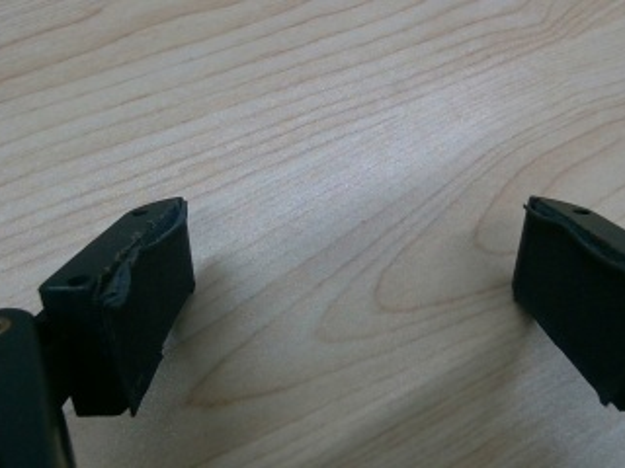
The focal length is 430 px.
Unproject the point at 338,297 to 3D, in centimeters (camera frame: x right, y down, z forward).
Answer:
(0.8, 1.8, 12.2)

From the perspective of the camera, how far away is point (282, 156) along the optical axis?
12.9cm

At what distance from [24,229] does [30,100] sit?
0.149 feet

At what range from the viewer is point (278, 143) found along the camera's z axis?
0.430ft

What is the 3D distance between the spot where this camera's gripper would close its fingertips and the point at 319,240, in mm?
20

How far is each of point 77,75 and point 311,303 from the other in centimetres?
10.6

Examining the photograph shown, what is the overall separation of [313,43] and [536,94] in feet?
0.255

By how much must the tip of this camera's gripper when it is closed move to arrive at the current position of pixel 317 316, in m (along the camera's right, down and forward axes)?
(-0.007, 0.028, 0.012)

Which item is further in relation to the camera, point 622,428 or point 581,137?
point 581,137

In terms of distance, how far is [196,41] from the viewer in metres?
0.145

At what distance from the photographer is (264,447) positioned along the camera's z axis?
108 millimetres

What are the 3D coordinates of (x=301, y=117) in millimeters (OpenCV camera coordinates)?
(-3, -37, 135)

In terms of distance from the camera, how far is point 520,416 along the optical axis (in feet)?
0.366

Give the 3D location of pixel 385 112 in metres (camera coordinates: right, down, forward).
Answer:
(0.024, -0.040, 0.137)

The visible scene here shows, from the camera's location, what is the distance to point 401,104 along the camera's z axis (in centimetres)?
13.8

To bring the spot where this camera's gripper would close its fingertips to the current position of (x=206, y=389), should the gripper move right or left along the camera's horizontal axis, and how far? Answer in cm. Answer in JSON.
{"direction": "left", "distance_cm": 3.6}

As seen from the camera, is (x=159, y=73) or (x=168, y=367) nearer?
(x=168, y=367)

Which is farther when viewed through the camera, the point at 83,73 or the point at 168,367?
the point at 83,73

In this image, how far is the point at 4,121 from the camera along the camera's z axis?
13.1 cm

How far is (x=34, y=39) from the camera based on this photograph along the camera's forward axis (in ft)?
0.477

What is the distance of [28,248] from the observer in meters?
0.115

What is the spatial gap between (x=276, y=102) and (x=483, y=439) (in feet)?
0.378

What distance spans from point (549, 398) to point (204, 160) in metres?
0.119

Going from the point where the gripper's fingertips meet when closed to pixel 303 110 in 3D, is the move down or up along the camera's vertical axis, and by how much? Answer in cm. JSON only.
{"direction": "up", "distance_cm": 3.5}

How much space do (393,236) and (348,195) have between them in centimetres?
1.8
